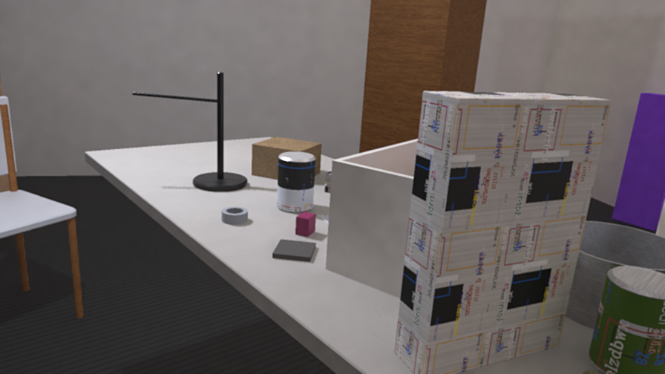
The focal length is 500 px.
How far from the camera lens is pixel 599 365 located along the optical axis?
1.814ft

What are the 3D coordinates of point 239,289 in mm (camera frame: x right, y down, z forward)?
(-136, 149, 736)

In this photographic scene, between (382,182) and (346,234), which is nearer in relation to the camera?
(382,182)

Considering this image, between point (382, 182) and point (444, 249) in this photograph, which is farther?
point (382, 182)

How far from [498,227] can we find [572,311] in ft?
0.818

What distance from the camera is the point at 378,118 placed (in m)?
2.425

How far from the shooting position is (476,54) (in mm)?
2206

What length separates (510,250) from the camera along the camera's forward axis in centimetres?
51.8

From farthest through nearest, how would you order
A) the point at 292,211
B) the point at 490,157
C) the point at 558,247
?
the point at 292,211
the point at 558,247
the point at 490,157

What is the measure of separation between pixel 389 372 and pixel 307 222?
0.381m

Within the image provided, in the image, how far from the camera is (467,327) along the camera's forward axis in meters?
0.523

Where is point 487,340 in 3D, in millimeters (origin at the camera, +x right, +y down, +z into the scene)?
(168, 165, 542)

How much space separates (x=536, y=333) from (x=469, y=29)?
1.805 metres

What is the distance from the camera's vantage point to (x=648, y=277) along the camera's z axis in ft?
1.768

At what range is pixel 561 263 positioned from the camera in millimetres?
557

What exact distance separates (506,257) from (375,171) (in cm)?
21.9

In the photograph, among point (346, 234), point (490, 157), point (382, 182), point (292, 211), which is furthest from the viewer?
point (292, 211)

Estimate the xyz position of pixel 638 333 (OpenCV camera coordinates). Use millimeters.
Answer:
(315, 151, 517)

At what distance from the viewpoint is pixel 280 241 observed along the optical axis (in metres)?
0.834

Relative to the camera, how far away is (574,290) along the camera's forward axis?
0.652 metres

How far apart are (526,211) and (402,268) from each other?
0.704ft

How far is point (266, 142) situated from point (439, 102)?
0.837 metres
